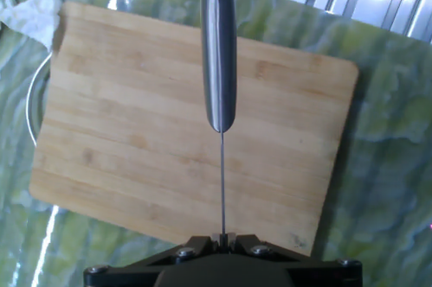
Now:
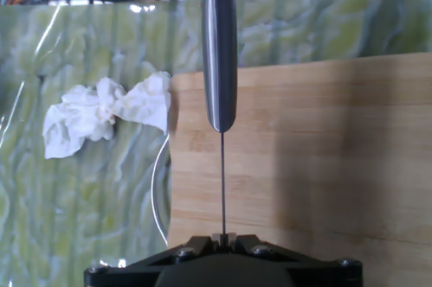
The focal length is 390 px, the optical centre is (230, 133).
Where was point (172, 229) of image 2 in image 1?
[42, 134]
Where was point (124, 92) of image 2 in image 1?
[14, 3]
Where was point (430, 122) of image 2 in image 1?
[250, 90]
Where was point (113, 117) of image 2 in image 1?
[0, 23]
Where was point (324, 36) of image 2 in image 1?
[196, 7]
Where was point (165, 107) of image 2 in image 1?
[53, 27]
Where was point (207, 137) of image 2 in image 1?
[86, 63]
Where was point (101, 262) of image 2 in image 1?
out of view
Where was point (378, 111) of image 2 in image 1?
hidden
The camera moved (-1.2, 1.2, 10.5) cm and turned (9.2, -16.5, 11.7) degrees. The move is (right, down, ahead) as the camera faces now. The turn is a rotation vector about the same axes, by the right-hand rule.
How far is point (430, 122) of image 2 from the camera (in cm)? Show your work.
Same point in image 1: (250, 90)
Lens distortion: small
Corrected for the turn = (250, 90) rotated by (-9.2, 16.5, -11.7) degrees = (363, 137)
Disparity in x = 363 − 430 = -67 px
Pixels from centre = 363 − 230 = 133 px
Depth = (focal length × move right − pixels from centre × move ahead) / disparity = (390 × (-1.2) − 133 × 10.5) / (-67) = (-468 − 1396.5) / (-67) = -1864.5 / (-67) = 27.8 cm
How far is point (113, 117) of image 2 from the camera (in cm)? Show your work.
Same point in image 1: (0, 23)
Lens distortion: small
Corrected for the turn = (0, 23) rotated by (-9.2, 16.5, -11.7) degrees = (127, 128)
Disparity in x = 127 − 113 = 14 px
Pixels from centre = 127 − 230 = -103 px
Depth = (focal length × move right − pixels from centre × move ahead) / disparity = (390 × (-1.2) − (-103) × 10.5) / 14 = (-468 − (-1081.5)) / 14 = 613.5 / 14 = 43.8 cm
